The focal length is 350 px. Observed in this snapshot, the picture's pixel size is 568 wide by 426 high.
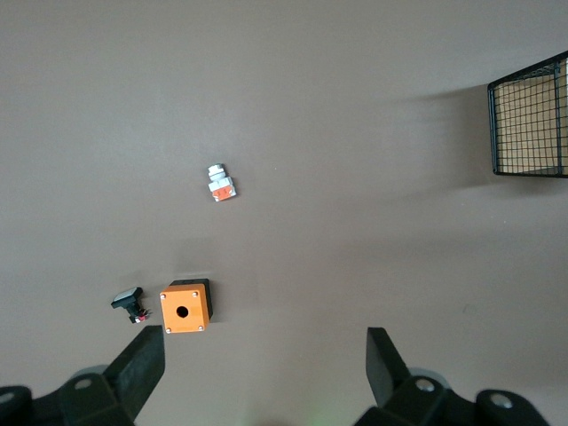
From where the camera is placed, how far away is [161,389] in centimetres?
69.8

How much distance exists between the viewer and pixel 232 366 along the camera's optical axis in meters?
0.684

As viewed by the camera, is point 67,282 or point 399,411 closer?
point 399,411

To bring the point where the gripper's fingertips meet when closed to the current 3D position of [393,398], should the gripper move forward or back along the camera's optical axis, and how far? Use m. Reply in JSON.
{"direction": "back", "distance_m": 0.064}

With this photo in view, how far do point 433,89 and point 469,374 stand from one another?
547mm

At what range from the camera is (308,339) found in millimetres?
669

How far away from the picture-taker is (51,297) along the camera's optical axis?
673mm

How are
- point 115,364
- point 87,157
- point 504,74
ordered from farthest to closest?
point 87,157
point 504,74
point 115,364

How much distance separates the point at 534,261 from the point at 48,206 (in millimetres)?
914

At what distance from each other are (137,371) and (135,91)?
59.7cm

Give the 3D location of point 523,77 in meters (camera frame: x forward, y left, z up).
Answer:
(0.523, -0.362, 0.214)

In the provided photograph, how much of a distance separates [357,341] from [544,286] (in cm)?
36.3

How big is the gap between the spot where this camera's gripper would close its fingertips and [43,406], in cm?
8.8

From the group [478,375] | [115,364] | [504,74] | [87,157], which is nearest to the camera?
[115,364]

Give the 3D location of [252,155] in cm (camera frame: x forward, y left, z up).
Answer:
(61.6, 6.1, 10.9)

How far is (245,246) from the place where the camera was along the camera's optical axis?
0.644m

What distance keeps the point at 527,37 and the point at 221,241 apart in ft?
2.079

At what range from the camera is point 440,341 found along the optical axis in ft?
2.166

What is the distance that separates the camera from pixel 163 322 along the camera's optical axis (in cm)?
67.3

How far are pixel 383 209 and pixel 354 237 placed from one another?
74 millimetres

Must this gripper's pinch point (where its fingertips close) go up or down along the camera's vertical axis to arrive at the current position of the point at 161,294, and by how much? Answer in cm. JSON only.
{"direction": "down", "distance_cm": 7.5}

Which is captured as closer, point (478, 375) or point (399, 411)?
point (399, 411)

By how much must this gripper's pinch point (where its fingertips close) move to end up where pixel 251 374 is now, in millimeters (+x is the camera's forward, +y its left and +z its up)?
(521, 60, -252)

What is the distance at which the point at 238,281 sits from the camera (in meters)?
0.656

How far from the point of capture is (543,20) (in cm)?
56.8

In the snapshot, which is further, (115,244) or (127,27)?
(115,244)

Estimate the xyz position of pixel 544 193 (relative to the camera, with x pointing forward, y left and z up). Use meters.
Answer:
(0.610, -0.461, 0.041)
